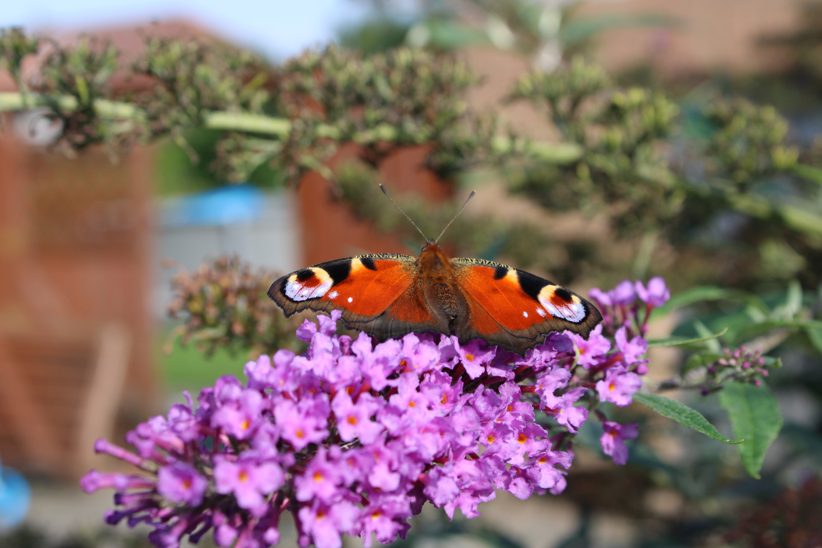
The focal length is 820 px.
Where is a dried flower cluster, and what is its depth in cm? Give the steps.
Location: (230, 309)
Edge pixels: (173, 286), (302, 347)
Size in pixels = sqrt((302 - 173)^2 + (347 - 286)^2) = 143 px
Physical size: about 3.1 cm
Depth = focal length * physical size / size in pixels = 820 * 3.1 / 143 = 17.8 cm
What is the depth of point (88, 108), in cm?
16.9
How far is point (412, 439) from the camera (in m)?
0.122
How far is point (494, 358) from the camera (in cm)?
13.7
